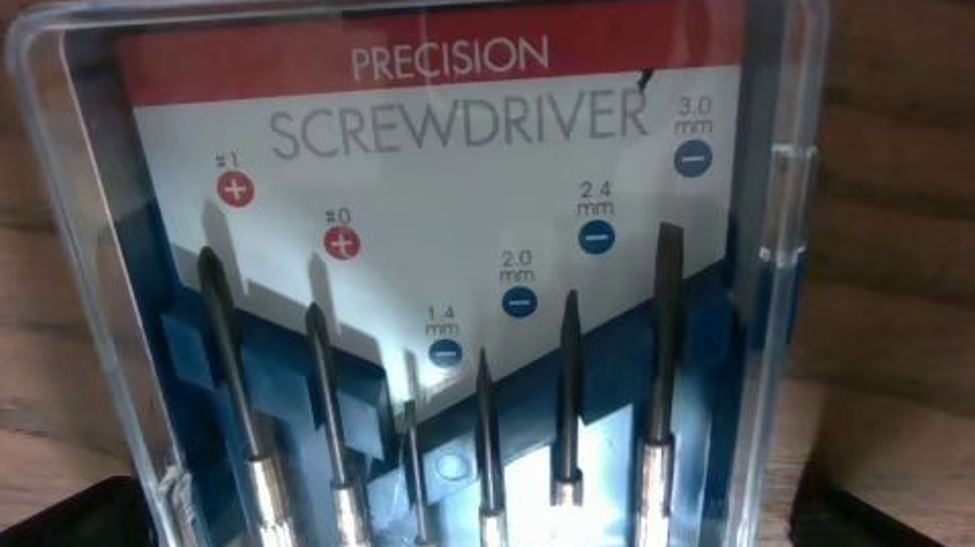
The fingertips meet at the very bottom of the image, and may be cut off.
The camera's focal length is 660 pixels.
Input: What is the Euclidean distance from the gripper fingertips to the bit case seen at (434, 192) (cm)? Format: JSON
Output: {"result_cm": 4.9}
